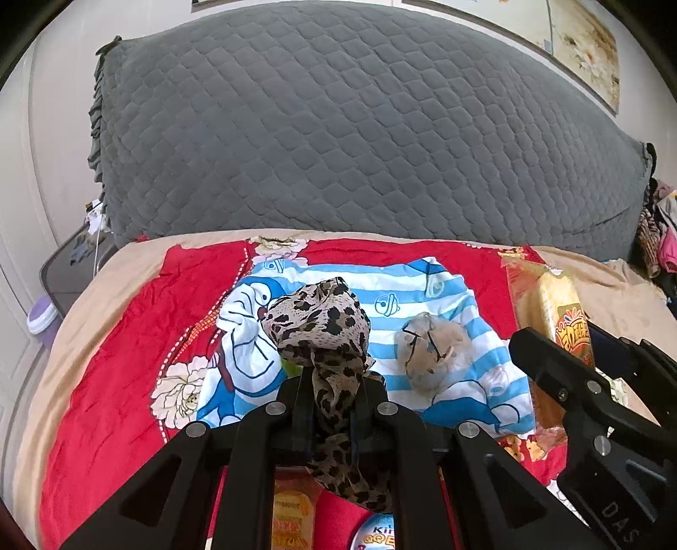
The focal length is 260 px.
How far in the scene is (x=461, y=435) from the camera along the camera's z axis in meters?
0.06

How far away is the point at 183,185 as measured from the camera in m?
0.48

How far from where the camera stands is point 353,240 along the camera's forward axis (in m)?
0.50

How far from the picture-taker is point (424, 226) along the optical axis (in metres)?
0.57

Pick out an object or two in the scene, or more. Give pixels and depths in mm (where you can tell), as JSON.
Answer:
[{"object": "blue-and-white striped cartoon cloth", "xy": [423, 292], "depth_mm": 354}, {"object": "red floral bedspread", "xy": [127, 339], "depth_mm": 286}, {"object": "small yellow snack packet", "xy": [292, 516]}]

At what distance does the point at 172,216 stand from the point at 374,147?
487 mm

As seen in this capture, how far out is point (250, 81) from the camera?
15.16 inches

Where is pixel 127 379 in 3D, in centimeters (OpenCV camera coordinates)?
(-26.0, 11.2, 23.8)

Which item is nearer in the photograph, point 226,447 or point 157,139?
point 226,447

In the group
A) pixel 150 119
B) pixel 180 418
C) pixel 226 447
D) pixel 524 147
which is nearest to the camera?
pixel 226 447

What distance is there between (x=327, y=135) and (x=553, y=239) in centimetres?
71.7

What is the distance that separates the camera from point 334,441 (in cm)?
8.4

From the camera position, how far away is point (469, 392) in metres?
0.25

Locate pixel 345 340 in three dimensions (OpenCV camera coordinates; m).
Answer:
(0.004, 0.017, 0.086)

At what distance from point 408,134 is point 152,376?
609mm

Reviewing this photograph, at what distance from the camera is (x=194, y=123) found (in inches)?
16.38

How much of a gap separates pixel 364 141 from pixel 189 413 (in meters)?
0.55
